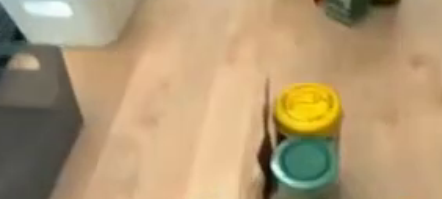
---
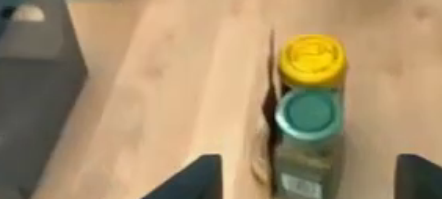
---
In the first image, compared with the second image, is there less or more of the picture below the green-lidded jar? Less
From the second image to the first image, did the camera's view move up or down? Up
